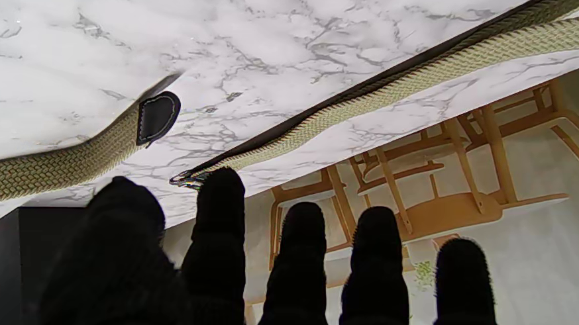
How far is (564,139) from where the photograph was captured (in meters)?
0.572

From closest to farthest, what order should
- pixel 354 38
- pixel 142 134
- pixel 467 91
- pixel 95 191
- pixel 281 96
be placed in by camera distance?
pixel 354 38 < pixel 142 134 < pixel 281 96 < pixel 467 91 < pixel 95 191

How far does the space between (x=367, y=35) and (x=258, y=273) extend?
0.582 meters

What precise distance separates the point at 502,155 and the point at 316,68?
1.563 feet

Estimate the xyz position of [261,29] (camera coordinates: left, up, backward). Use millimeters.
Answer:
(16, 75, -205)

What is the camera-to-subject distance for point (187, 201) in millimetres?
550

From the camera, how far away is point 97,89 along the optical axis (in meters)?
0.222

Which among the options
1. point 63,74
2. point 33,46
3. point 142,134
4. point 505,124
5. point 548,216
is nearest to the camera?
point 33,46

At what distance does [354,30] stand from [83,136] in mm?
214

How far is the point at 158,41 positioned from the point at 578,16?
27.6 cm

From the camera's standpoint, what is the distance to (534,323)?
513 mm

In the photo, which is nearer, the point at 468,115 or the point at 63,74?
the point at 63,74

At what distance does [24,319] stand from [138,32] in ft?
1.176

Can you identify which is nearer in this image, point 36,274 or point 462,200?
point 36,274

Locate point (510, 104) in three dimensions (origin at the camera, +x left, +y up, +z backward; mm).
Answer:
(-375, 97, -615)

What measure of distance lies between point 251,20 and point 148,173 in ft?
0.831

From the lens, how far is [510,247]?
0.555 metres

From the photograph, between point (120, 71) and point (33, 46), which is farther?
point (120, 71)

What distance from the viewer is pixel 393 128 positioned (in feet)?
1.418

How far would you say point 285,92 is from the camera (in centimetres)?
28.5

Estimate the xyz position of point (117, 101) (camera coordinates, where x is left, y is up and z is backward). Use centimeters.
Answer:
(11.5, 4.1, -24.3)

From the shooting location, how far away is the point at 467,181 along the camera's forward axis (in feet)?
1.995

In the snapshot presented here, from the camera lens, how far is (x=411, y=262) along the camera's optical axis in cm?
60.3
